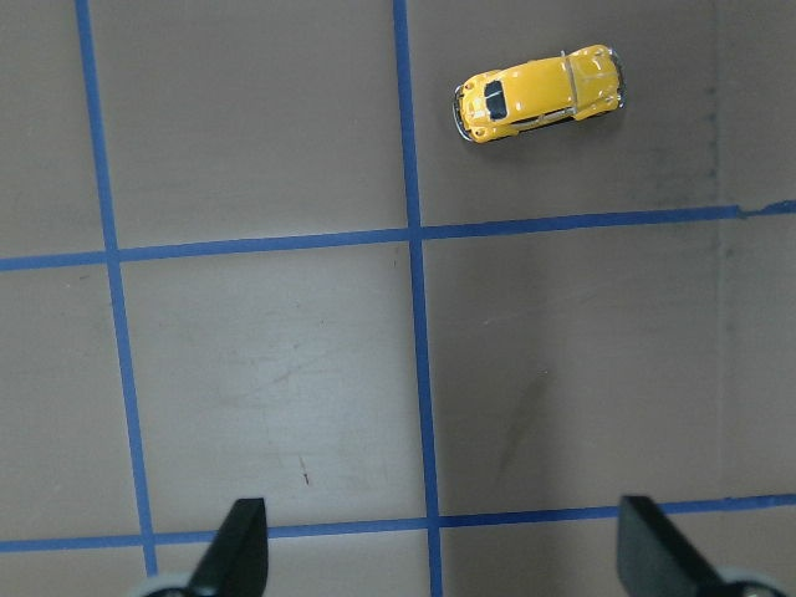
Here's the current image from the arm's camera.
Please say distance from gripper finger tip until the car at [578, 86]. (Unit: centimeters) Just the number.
34
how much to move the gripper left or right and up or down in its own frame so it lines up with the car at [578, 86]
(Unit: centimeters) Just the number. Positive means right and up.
[11, 18]
